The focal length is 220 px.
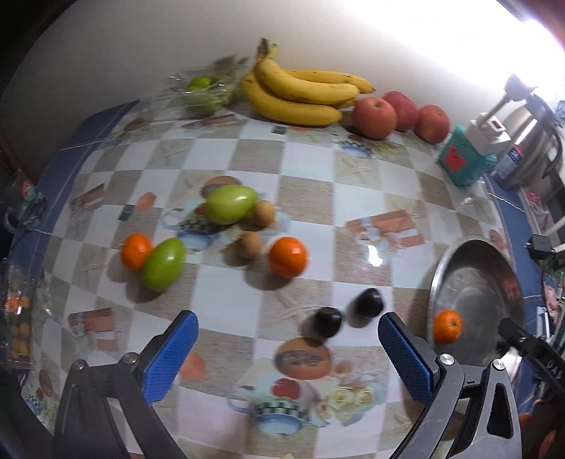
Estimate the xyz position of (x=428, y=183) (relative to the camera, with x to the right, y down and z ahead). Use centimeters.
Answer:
(22.1, -10.1, 27.5)

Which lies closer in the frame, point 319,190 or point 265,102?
point 319,190

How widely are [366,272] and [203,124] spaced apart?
1.074 feet

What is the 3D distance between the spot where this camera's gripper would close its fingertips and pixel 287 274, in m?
0.062

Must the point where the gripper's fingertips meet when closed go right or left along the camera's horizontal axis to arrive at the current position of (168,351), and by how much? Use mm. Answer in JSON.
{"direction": "left", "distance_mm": 49}

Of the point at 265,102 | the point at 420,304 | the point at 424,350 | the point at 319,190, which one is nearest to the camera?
the point at 424,350

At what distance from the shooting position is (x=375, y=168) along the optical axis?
27.4 centimetres

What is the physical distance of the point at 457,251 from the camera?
0.202 m

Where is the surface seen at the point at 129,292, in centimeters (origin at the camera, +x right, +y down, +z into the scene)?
(-17.3, 4.9, 19.0)

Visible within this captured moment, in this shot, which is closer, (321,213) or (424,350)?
(424,350)

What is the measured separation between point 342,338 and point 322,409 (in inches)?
2.88

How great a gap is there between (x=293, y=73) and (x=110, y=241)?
1.209ft

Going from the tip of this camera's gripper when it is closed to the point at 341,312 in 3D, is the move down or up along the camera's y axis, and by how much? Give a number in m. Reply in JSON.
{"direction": "down", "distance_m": 0.021}

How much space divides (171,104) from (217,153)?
0.174m

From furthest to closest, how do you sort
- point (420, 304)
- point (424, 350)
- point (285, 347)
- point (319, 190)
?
point (319, 190) > point (420, 304) > point (285, 347) > point (424, 350)

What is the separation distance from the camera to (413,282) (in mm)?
213

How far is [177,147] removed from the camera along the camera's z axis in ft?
0.894

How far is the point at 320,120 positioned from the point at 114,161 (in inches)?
13.66

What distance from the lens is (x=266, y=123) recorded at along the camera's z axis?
299 millimetres

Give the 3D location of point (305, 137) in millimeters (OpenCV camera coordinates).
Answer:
(28, -163, 288)

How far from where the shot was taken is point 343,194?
252 millimetres

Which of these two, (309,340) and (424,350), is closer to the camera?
(424,350)

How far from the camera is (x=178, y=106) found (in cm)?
29.6

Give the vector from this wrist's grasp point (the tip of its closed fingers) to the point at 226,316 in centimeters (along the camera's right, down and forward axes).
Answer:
(-5.6, 2.9, 6.1)

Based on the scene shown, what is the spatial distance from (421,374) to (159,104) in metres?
0.475

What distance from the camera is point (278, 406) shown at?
6.28 inches

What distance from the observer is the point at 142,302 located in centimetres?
18.8
